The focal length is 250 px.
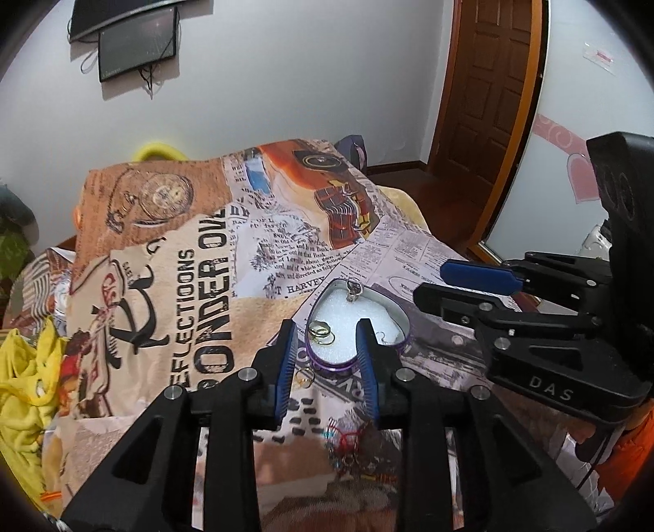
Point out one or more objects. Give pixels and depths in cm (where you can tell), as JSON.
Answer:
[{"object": "gold ring", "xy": [303, 377]}, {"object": "heart-shaped purple tin", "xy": [403, 323], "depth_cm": 23.3}, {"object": "printed bedspread", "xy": [171, 295], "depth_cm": 25.6}, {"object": "wooden door", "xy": [486, 102], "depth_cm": 125.0}, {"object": "silver ring", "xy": [353, 286]}, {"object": "thin earring hook", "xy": [384, 337]}]

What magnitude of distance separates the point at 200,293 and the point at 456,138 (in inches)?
81.47

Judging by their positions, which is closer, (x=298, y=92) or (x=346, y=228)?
(x=346, y=228)

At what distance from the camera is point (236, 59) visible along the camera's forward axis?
0.878 metres

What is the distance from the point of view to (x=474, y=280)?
0.143 meters

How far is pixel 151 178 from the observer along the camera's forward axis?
44.4cm

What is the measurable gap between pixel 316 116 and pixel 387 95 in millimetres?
580

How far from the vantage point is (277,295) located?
28.4cm

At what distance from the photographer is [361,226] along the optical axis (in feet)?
1.379

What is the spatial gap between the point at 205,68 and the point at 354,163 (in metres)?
0.994

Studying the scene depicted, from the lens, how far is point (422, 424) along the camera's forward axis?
5.3 cm

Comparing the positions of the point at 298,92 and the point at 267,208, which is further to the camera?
the point at 298,92

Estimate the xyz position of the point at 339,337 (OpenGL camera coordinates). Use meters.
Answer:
(0.011, -0.069, -0.231)

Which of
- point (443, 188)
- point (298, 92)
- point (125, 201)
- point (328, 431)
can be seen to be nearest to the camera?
point (328, 431)

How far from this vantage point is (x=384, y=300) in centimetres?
25.4

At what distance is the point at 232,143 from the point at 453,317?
1407 mm

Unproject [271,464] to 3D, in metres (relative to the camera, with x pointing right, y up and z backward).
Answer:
(-0.042, -0.149, -0.140)

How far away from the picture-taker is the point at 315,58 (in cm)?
106.7
